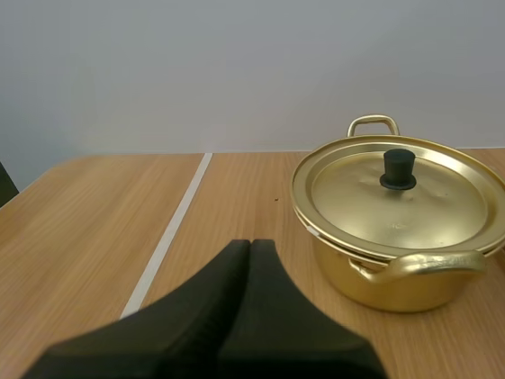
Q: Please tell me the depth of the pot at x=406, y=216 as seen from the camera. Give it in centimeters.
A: ~23.8 centimeters
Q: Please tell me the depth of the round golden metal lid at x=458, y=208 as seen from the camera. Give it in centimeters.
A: ~24.1 centimeters
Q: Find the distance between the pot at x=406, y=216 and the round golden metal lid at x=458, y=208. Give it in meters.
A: ~0.038 meters
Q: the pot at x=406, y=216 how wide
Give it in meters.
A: ~0.157 meters
